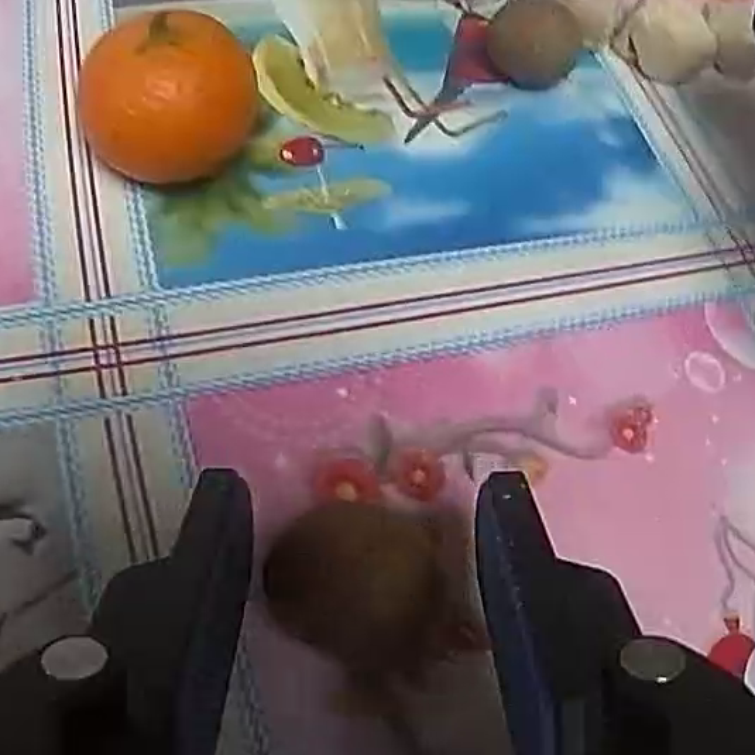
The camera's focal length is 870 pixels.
### The orange fruit near (164, 88): how wide?
0.034 m

### So how far away from us is the orange fruit near (164, 88) in this picture?
0.153 m

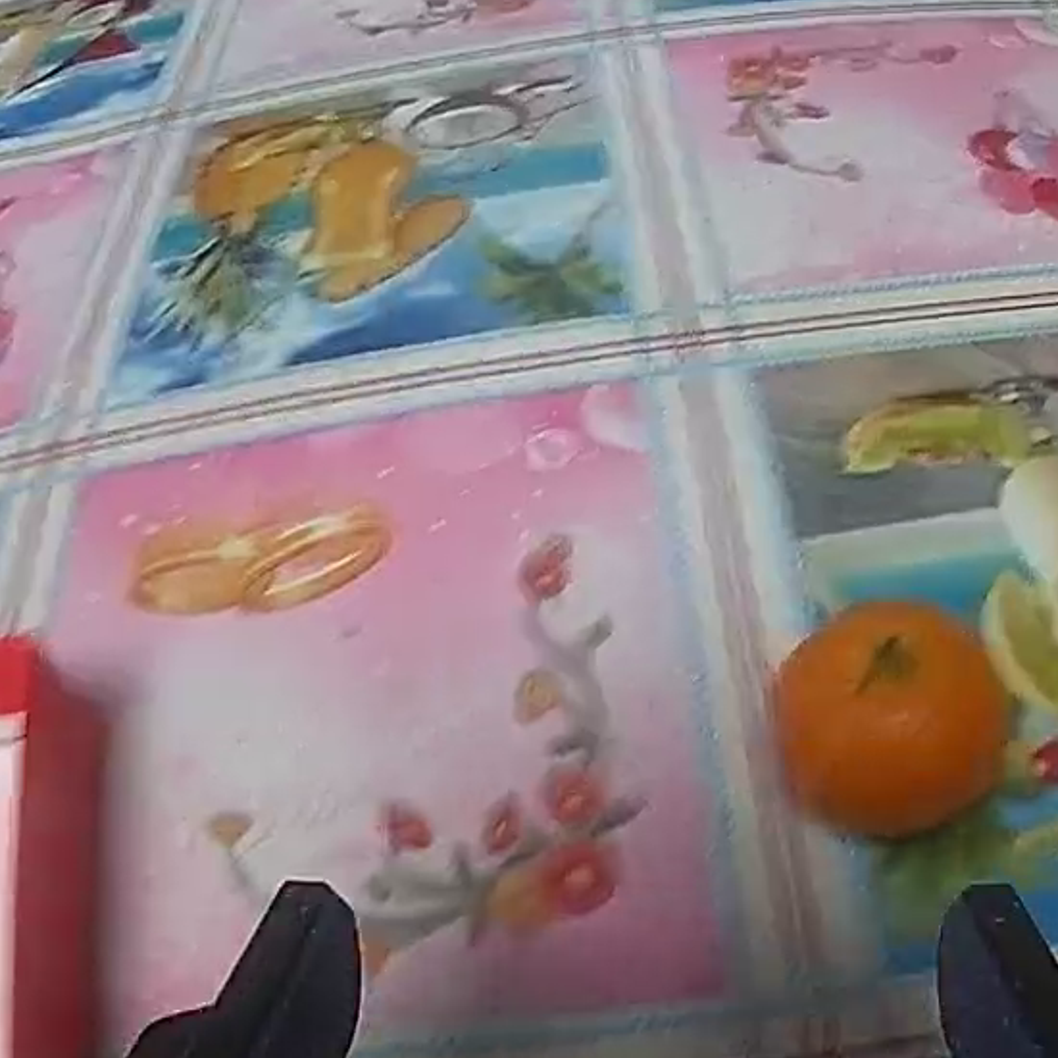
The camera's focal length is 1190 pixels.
### The orange near (891, 714): how wide?
0.034 m

### So how far away from us is the orange near (891, 714) in this picture?
0.163 m

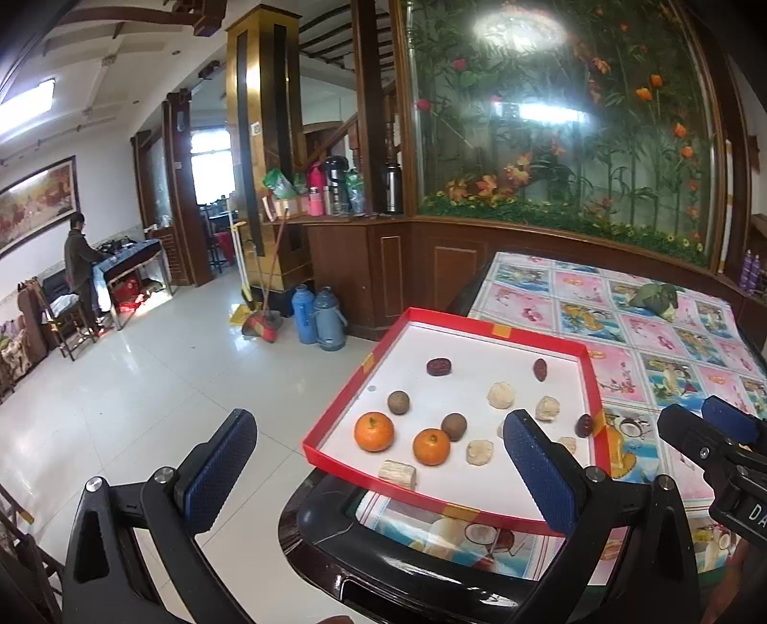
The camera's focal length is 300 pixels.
### So how far away from us is the orange near (374, 430) in this picture?
0.236 m

